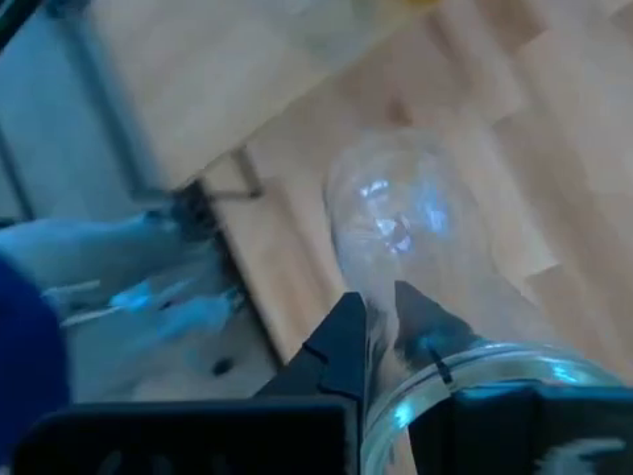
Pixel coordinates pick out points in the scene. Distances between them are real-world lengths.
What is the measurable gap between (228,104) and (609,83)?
32.5cm

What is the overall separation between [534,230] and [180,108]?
33.6cm

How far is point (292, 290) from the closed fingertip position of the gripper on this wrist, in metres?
0.402

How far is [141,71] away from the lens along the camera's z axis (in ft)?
1.262

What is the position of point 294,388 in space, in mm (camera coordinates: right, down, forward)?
(-3, 21, 61)

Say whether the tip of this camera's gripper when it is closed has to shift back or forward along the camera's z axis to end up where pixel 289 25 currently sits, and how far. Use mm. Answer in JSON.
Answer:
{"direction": "forward", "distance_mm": 211}

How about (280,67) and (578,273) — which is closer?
(280,67)

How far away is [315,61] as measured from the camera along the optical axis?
31.1 cm

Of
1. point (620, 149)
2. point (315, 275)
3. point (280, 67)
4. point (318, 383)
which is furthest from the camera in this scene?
point (315, 275)

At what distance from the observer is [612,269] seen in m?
0.363

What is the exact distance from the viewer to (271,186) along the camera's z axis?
0.507 meters

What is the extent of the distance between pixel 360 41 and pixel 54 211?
6.681ft

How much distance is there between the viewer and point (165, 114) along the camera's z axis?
0.376 metres

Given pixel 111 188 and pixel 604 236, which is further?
pixel 111 188

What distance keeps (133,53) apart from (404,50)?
0.256 m

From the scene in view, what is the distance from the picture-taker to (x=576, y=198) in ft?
1.217

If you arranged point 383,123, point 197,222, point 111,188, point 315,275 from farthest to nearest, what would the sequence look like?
1. point 111,188
2. point 197,222
3. point 315,275
4. point 383,123

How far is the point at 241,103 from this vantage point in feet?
1.120

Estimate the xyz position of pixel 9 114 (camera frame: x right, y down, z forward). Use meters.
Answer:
(-1.409, -0.567, 2.025)

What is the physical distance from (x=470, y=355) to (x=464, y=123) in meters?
0.381

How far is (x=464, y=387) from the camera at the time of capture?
59 mm

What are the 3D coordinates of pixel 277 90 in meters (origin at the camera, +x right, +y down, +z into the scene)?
(-0.029, -0.112, 0.327)

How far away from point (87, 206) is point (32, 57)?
0.721 m

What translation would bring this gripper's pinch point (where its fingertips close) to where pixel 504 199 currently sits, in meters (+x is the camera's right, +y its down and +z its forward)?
(0.163, -0.054, 0.289)

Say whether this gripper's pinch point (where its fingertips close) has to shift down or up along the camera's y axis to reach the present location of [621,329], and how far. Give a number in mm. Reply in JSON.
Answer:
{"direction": "down", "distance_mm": 63}

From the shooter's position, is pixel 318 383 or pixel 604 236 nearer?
pixel 318 383

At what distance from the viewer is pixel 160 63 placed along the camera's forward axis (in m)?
0.375
